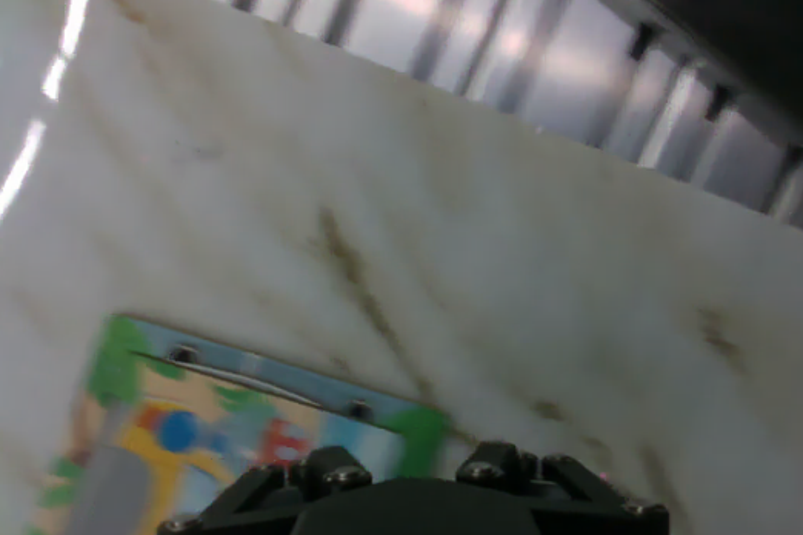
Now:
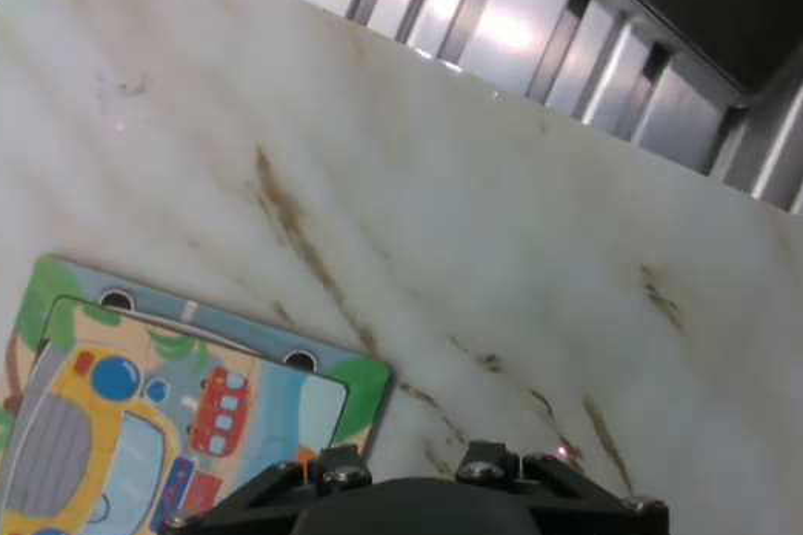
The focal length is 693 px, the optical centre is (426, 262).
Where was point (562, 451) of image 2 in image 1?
hidden
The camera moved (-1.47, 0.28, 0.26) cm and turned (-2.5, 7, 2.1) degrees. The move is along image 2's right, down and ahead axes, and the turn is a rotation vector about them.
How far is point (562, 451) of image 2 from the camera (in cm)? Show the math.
Same point in image 1: hidden, so can't triangulate
Depth ≈ 29.6 cm
